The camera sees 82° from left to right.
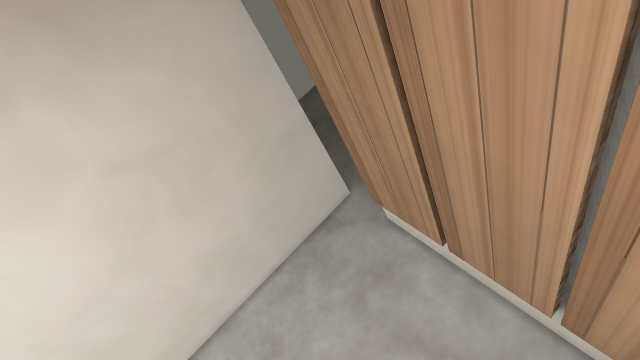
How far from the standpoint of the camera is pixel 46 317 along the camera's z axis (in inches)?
57.37

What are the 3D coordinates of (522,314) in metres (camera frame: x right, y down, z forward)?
(0.868, 0.576, 1.585)

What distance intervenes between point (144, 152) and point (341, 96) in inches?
30.91

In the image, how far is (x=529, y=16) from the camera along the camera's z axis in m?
0.529

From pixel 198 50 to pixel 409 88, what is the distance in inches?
33.96

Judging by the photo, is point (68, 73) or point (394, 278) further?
point (394, 278)

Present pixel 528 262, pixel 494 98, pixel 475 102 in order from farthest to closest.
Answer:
pixel 528 262 > pixel 475 102 > pixel 494 98

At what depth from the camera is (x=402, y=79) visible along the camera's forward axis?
2.888 feet

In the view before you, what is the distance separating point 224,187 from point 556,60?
56.13 inches

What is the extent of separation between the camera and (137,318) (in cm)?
173.3

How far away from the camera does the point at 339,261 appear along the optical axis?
2.073 meters

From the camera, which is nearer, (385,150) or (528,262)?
(528,262)

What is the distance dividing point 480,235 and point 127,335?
5.319 feet

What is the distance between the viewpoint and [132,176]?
142.4cm

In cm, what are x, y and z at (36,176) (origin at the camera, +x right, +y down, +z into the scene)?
(-93.8, -1.2, 122.5)

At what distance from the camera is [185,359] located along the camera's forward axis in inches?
81.11

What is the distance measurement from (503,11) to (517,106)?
0.617 feet

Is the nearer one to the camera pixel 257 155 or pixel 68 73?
pixel 68 73

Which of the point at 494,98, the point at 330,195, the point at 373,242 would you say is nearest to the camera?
the point at 494,98

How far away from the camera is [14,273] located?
4.309ft

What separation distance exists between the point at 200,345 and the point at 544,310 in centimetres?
172.9

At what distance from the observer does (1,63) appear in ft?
3.442

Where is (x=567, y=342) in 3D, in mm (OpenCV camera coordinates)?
(983, 646, 1470)
